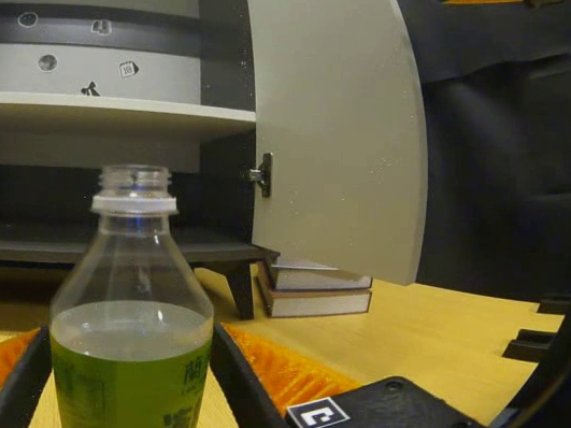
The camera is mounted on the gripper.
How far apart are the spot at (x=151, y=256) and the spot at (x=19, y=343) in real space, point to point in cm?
Roughly 7.5 centimetres in a straight line.

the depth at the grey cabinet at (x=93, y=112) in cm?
34.1 centimetres or so.

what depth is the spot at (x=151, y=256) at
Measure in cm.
Its depth is about 10.8 centimetres.

